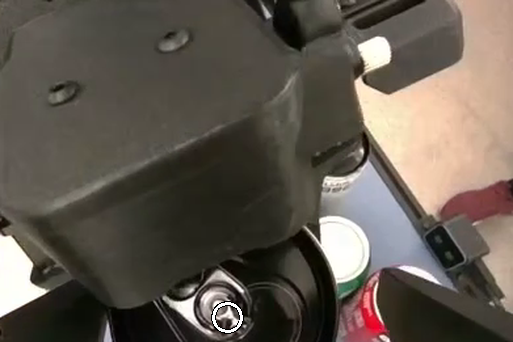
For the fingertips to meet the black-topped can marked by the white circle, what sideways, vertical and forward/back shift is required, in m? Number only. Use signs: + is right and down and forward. -0.004, +0.003, -0.009
